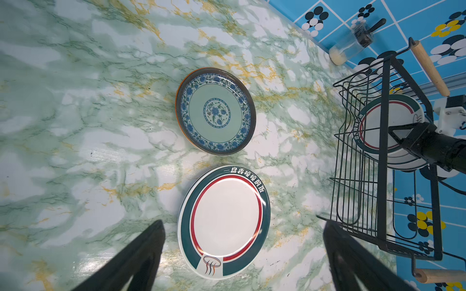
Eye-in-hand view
L/R offset to the plate at [224, 218] = left 3.2 cm
TCP to the plate at [224, 218] along tool axis = 15.2 cm
